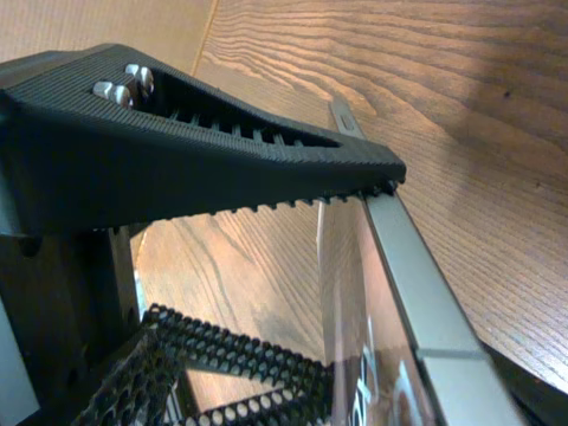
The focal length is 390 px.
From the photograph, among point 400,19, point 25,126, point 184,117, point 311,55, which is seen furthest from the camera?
point 311,55

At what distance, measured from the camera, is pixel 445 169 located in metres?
0.24

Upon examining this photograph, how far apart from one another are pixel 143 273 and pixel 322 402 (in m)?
0.69

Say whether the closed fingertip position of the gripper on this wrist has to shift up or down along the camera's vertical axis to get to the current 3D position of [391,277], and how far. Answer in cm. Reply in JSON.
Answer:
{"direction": "up", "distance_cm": 2.4}

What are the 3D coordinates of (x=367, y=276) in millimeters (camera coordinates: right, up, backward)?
(16, -13, -76)

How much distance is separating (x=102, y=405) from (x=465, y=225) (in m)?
0.21

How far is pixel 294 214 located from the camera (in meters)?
0.36

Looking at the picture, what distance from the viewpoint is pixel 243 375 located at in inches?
5.17

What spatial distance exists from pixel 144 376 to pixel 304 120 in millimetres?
329

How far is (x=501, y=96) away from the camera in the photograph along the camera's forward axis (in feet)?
0.71

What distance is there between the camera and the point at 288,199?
74mm

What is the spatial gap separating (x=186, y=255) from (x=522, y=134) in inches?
18.68

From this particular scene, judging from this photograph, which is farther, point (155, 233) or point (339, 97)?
point (155, 233)

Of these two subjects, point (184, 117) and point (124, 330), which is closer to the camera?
point (184, 117)

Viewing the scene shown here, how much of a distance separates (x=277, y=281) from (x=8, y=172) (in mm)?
321

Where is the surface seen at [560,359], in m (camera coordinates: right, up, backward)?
(0.122, -0.065, -0.171)

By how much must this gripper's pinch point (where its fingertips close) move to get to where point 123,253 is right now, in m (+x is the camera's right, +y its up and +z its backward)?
(-0.050, 0.021, -0.029)

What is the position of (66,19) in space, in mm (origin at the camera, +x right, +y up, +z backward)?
(-351, 313, -606)

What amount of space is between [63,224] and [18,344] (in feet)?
0.07

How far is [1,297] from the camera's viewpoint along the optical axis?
0.195ft

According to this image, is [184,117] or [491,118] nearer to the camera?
[184,117]

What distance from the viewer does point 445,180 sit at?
0.24 meters

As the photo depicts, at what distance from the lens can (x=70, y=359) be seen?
88 millimetres

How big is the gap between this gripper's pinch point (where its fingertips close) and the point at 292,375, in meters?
0.04

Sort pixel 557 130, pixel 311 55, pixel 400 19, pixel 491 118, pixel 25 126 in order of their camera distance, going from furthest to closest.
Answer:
1. pixel 311 55
2. pixel 400 19
3. pixel 491 118
4. pixel 557 130
5. pixel 25 126

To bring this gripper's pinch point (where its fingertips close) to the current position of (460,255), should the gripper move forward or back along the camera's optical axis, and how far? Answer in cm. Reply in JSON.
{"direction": "forward", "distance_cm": 12.4}

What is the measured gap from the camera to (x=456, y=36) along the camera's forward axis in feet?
0.82
